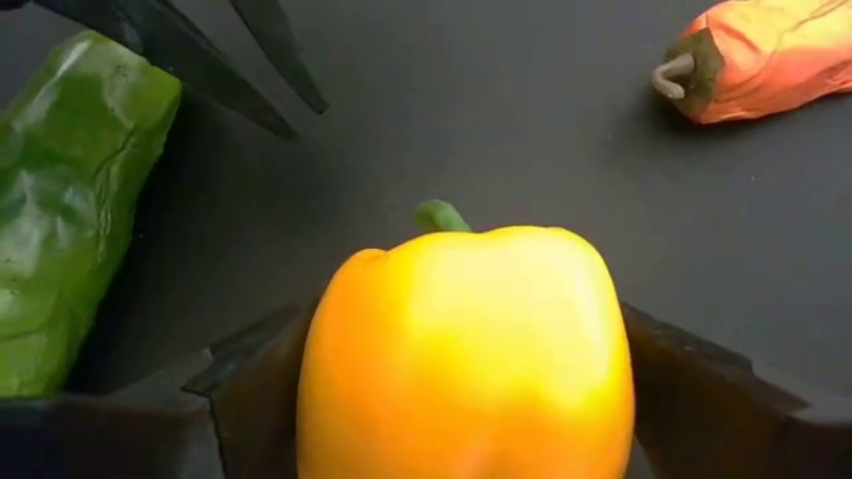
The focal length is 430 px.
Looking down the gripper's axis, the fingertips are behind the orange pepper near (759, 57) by 4.4 cm.
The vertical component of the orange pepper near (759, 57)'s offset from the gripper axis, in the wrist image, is 6.2 cm up.
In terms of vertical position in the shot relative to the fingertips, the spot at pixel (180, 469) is further down.
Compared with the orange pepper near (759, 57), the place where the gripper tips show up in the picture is lower.
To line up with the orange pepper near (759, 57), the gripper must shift right.
